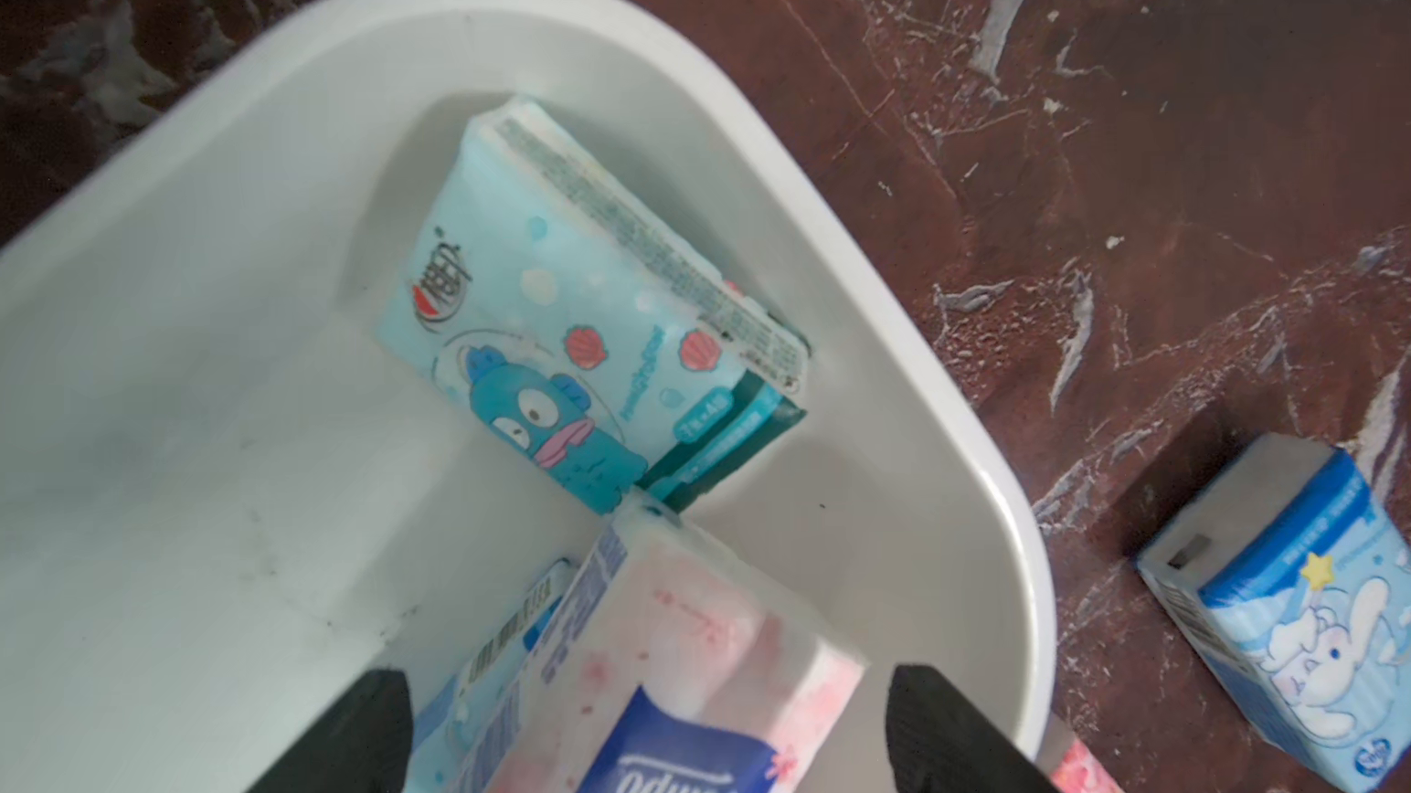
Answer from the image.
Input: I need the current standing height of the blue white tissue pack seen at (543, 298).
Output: The blue white tissue pack seen at (543, 298) rises 0.054 meters from the tabletop.
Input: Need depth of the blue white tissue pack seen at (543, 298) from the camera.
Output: The blue white tissue pack seen at (543, 298) has a depth from the camera of 0.106 meters.
